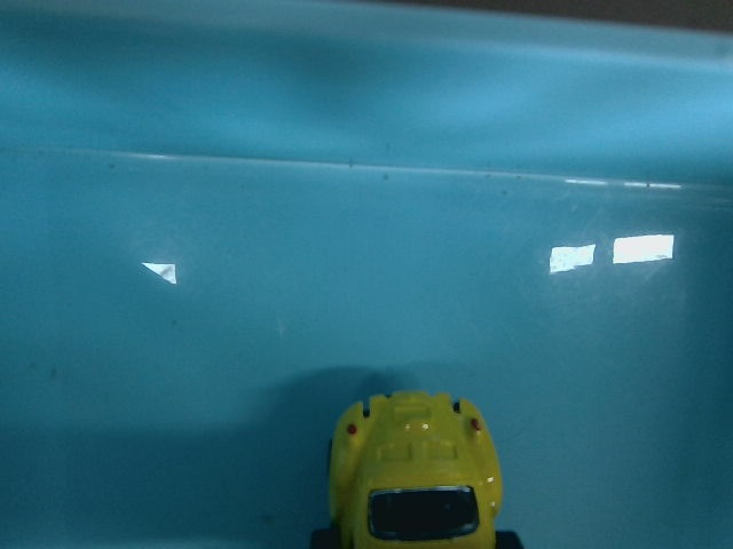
Input: The surface at (537,270) closer than 7 centimetres to the lens? Reply YES or NO.
Output: NO
Input: Depth estimate for the surface at (415,316), please. Measure in centimeters.
Output: roughly 17 centimetres
Input: Along the viewing direction, how far away is the surface at (545,209)? Measure in centimeters.
Output: roughly 17 centimetres
Input: The surface at (538,248) — depth? Measure in centimeters.
Output: roughly 17 centimetres
